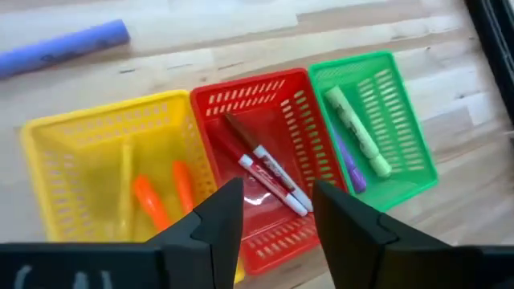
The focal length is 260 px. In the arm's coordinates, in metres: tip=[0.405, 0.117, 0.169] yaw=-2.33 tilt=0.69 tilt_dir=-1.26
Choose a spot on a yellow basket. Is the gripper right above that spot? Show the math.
Yellow basket: at (95, 160)
Where the gripper would land: (210, 203)
Error right in the picture ≈ -0.101 m
Error up in the picture ≈ 0.034 m
Picture right, in the arm's axes = (cos(yaw), sin(yaw)) = (cos(-2.33), sin(-2.33)) = (-0.688, -0.725)
Picture up, in the arm's axes = (-sin(yaw), cos(yaw)) = (0.725, -0.688)
Move = error right × picture right + error up × picture up = -0.101 × (-0.688, -0.725) + 0.034 × (0.725, -0.688) = (0.094, 0.050) m
Target = tip + move = (0.405, 0.117) + (0.094, 0.050) = (0.499, 0.167) m
Distance to move = √(0.094² + 0.050²) = 0.106 m
Lined up (within 0.02 m)? 0.106 ≥ 0.02, so no
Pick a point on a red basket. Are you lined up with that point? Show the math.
Red basket: at (265, 104)
Where the gripper would land: (210, 203)
Error right in the picture ≈ 0.052 m
Error up in the picture ≈ 0.104 m
Picture right, in the arm's axes = (cos(yaw), sin(yaw)) = (cos(-2.33), sin(-2.33)) = (-0.688, -0.725)
Picture up, in the arm's axes = (-sin(yaw), cos(yaw)) = (0.725, -0.688)
Move = error right × picture right + error up × picture up = 0.052 × (-0.688, -0.725) + 0.104 × (0.725, -0.688) = (0.040, -0.109) m
Target = tip + move = (0.405, 0.117) + (0.040, -0.109) = (0.445, 0.008) m
Distance to move = √(0.040² + (-0.109)²) = 0.116 m
Lined up (within 0.02 m)? 0.116 ≥ 0.02, so no
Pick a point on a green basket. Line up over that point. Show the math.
Green basket: at (377, 120)
Where the gripper would land: (210, 203)
Error right in the picture ≈ 0.190 m
Error up in the picture ≈ 0.098 m
Picture right, in the arm's axes = (cos(yaw), sin(yaw)) = (cos(-2.33), sin(-2.33)) = (-0.688, -0.725)
Picture up, in the arm's axes = (-sin(yaw), cos(yaw)) = (0.725, -0.688)
Move = error right × picture right + error up × picture up = 0.190 × (-0.688, -0.725) + 0.098 × (0.725, -0.688) = (-0.060, -0.205) m
Target = tip + move = (0.405, 0.117) + (-0.060, -0.205) = (0.345, -0.088) m
Distance to move = √((-0.060)² + (-0.205)²) = 0.214 m
Lined up already (within 0.02 m)? 0.214 ≥ 0.02, so no
